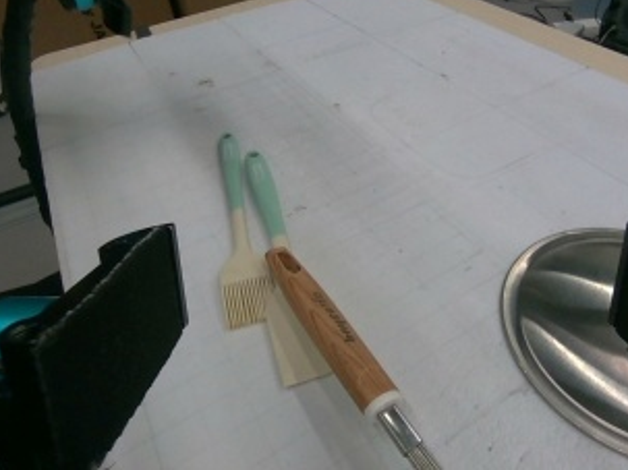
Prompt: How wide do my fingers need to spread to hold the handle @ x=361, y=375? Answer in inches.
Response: 0.7 inches

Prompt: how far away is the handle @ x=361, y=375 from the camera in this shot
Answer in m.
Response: 0.207 metres

